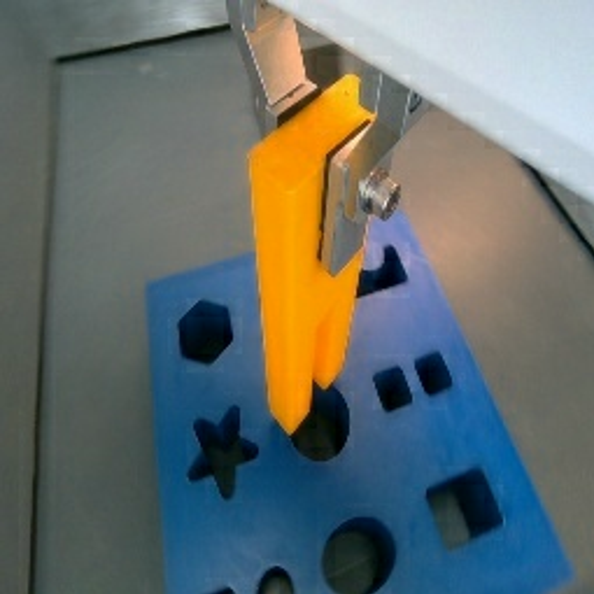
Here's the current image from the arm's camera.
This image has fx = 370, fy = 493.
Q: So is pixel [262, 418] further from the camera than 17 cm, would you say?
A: Yes
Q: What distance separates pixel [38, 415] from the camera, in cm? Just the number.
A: 28.8
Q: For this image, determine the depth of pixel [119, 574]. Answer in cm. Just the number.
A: 24.5
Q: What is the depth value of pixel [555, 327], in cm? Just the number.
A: 34.2
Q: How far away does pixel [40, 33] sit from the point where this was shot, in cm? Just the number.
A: 50.4
